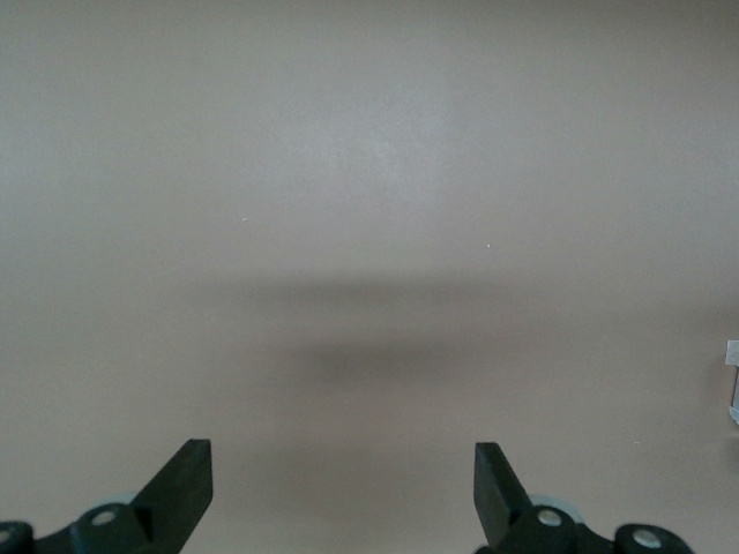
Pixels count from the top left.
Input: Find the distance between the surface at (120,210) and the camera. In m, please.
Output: 0.500
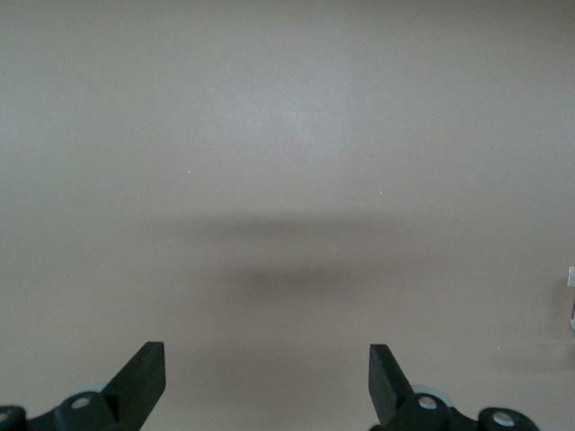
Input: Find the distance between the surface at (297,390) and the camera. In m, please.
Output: 0.548
